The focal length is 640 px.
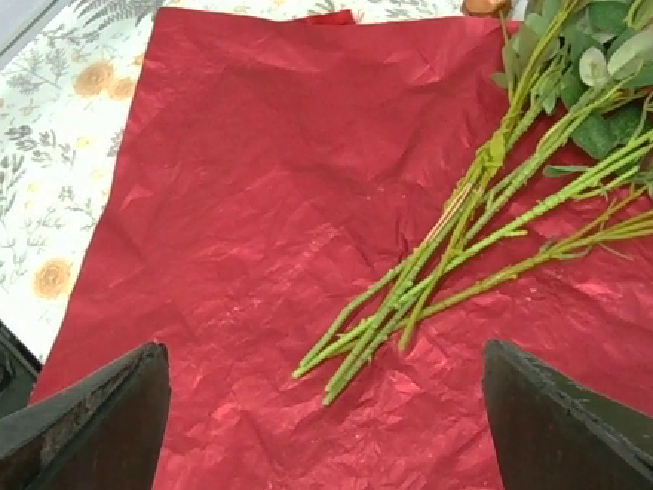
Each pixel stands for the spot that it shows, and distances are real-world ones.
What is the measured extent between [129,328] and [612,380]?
1.161 ft

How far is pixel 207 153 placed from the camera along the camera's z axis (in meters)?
0.555

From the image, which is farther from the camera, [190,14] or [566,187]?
[190,14]

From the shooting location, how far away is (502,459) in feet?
0.430

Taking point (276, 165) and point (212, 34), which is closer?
point (276, 165)

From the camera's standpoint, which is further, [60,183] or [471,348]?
[60,183]

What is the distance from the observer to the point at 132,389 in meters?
0.120

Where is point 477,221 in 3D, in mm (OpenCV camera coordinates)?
(104, -16, 446)

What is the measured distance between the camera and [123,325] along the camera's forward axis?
0.510m

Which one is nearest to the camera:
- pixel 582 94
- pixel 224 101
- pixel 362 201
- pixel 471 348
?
pixel 471 348

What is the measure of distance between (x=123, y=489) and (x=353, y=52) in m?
0.506

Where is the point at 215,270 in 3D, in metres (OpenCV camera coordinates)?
(-0.088, 0.021, 0.509)

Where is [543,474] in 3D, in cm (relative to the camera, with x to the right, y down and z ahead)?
(3.7, 3.9, 10.6)

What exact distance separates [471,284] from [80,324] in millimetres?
311

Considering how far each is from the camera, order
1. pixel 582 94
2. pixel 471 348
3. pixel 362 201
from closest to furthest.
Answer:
pixel 471 348 < pixel 582 94 < pixel 362 201

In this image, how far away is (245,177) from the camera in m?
0.534

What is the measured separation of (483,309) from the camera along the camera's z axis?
17.24 inches

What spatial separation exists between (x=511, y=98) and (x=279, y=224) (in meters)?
0.201

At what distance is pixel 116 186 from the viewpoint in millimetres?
566

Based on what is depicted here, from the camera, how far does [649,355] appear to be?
15.86 inches

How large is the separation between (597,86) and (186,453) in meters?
0.379

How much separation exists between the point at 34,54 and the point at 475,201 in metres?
0.517

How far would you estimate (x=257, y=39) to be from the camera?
59.2cm
